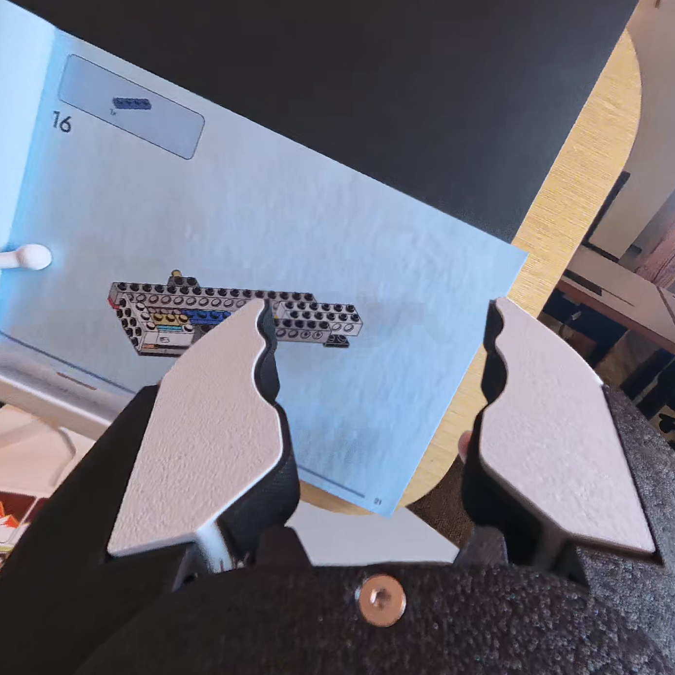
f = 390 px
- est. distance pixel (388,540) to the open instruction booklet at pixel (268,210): 30.3cm
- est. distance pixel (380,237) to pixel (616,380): 308.9cm
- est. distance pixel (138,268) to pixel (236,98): 7.5cm
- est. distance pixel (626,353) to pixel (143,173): 347.0cm
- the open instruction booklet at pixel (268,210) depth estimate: 14.9cm
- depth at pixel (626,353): 276.2cm
